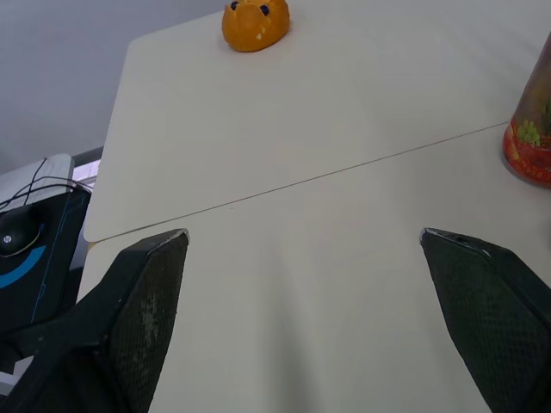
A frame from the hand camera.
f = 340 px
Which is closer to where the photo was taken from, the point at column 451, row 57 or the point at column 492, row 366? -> The point at column 492, row 366.
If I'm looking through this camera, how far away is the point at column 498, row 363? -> 2.7 inches.
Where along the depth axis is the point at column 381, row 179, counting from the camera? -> 9.4 inches.
